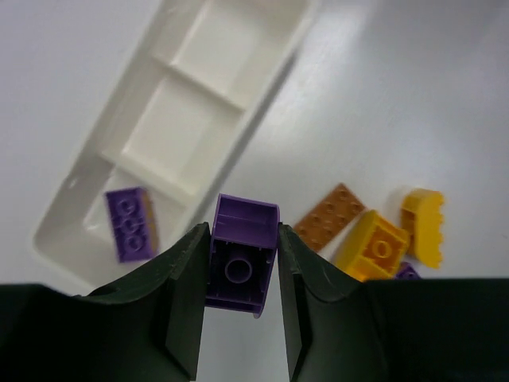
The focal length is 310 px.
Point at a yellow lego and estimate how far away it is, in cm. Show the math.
Position in the image: (424, 224)
Edges: (421, 262), (422, 188)
Apparent size = √((422 - 421)² + (262 - 188)²) = 74 px
Real size ≈ 6.1 cm
Distance = focal length · real size / apparent size = 310 · 6.1 / 74 = 25.6 cm
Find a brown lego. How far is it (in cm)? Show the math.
Position in the image: (329, 216)
Edges: (317, 204), (340, 230)
Apparent size = √((340 - 317)² + (230 - 204)²) = 35 px
Real size ≈ 3.1 cm
Distance = focal length · real size / apparent size = 310 · 3.1 / 35 = 27.5 cm
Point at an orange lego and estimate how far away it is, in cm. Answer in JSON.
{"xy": [374, 247], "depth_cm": 24.0}
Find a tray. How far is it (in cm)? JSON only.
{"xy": [73, 184], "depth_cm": 24.0}
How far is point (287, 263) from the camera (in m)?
0.099
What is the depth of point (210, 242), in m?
0.142
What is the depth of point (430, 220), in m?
0.248
